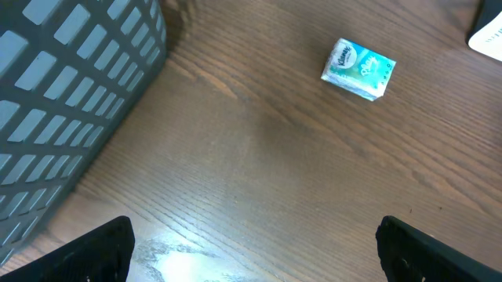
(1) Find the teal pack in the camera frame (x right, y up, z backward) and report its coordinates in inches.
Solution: (5.0, 3.4, -12.1)
